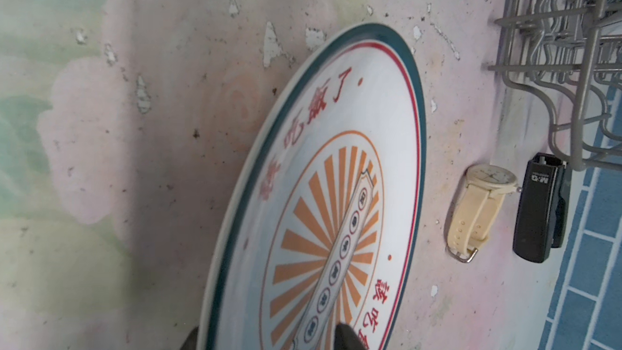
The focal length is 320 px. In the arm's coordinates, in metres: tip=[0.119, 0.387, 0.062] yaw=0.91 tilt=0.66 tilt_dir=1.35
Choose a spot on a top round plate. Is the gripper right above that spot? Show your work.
Top round plate: at (312, 258)
Where the gripper would land: (200, 265)
Offset right in the image ≈ 0.034 m
Offset up in the image ≈ 0.006 m
Image right, in the arm's axes = (cos(yaw), sin(yaw)) = (cos(0.91), sin(0.91)) = (0.614, 0.790)
Image up, in the arm's axes = (-sin(yaw), cos(yaw)) = (-0.790, 0.614)
Move = offset right × image right + offset up × image up = 0.034 × (0.614, 0.790) + 0.006 × (-0.790, 0.614) = (0.016, 0.031) m
Target = tip + move = (0.119, 0.387) + (0.016, 0.031) = (0.135, 0.418) m
Distance to move = √(0.016² + 0.031²) = 0.035 m
Lined up (within 0.02 m)? 0.035 ≥ 0.02, so no
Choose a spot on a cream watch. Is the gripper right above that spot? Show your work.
Cream watch: at (488, 181)
Where the gripper would land: (200, 265)
Offset right in the image ≈ 0.224 m
Offset up in the image ≈ 0.005 m
Image right, in the arm's axes = (cos(yaw), sin(yaw)) = (cos(0.91), sin(0.91)) = (0.614, 0.790)
Image up, in the arm's axes = (-sin(yaw), cos(yaw)) = (-0.790, 0.614)
Move = offset right × image right + offset up × image up = 0.224 × (0.614, 0.790) + 0.005 × (-0.790, 0.614) = (0.134, 0.180) m
Target = tip + move = (0.119, 0.387) + (0.134, 0.180) = (0.253, 0.567) m
Distance to move = √(0.134² + 0.180²) = 0.224 m
Lined up (within 0.02 m)? 0.224 ≥ 0.02, so no
